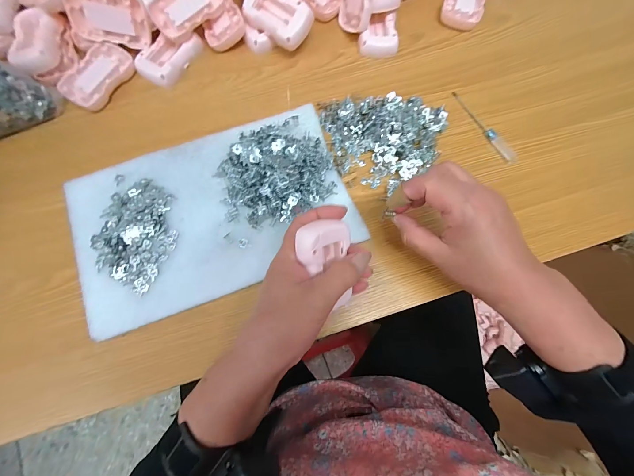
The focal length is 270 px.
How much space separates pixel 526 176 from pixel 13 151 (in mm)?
659

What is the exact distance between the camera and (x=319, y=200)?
1.020 feet

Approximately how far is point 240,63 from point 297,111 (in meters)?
0.115

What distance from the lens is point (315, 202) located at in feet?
1.013

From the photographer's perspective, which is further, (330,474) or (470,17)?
(470,17)

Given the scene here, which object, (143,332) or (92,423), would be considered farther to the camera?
(92,423)

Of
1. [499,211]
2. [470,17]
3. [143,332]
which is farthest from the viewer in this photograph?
[470,17]

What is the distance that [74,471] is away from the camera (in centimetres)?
100.3

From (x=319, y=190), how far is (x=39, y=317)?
591 millimetres

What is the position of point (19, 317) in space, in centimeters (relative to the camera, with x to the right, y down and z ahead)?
(-51.5, 13.8, 46.9)

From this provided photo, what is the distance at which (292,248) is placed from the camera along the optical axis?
23.6cm

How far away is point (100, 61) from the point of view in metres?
0.352

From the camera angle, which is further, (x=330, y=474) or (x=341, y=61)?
(x=341, y=61)

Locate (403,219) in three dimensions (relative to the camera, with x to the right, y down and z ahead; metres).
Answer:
(0.082, -0.018, 0.256)

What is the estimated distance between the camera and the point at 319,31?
1.241ft

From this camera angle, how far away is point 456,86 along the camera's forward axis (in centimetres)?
36.3

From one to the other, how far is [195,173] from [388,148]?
9.15 inches

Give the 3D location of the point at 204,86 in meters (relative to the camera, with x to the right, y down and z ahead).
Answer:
(-0.149, -0.201, 0.358)

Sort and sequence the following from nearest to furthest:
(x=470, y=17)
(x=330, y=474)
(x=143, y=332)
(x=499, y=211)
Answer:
(x=499, y=211)
(x=330, y=474)
(x=143, y=332)
(x=470, y=17)

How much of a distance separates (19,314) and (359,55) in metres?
0.695

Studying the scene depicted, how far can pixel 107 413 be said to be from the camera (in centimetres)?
100.5

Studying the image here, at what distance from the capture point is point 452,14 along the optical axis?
383mm

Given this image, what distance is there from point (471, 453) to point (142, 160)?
0.448m
